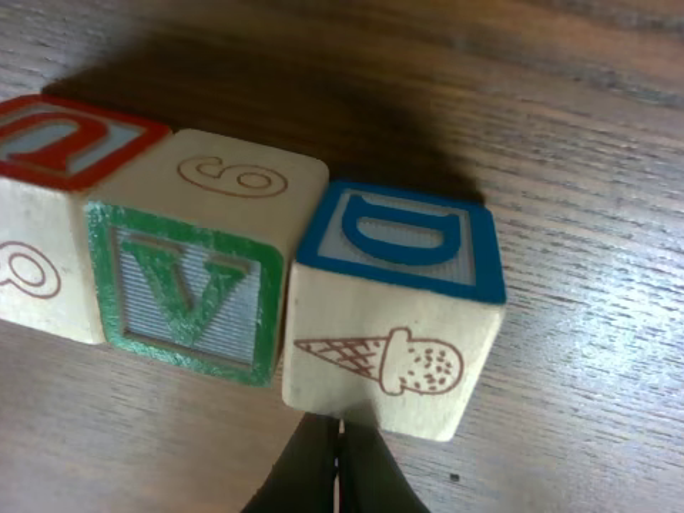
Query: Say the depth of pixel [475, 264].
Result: 66 millimetres.
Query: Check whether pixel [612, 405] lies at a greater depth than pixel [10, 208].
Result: Yes.
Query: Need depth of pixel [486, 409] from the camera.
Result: 112 millimetres.
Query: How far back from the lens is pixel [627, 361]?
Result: 97 millimetres.
